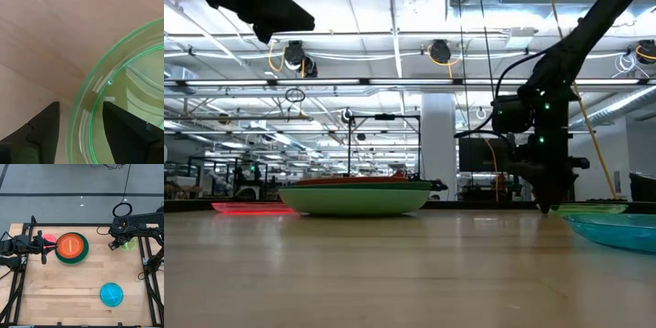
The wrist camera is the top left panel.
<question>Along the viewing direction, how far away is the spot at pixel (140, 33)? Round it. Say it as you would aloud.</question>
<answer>eleven centimetres</answer>
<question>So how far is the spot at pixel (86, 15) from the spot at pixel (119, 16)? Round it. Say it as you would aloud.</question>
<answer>two centimetres</answer>
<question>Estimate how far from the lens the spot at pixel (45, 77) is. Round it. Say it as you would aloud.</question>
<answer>ten centimetres</answer>
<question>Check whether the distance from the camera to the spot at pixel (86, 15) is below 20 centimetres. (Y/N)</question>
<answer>Y</answer>
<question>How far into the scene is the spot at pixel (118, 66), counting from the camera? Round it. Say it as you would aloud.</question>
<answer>eleven centimetres</answer>
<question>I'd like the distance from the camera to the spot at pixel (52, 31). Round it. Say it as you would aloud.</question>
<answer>ten centimetres</answer>
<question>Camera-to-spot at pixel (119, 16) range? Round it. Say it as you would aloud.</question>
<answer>eleven centimetres</answer>
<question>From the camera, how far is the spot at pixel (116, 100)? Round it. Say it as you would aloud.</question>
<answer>twelve centimetres</answer>
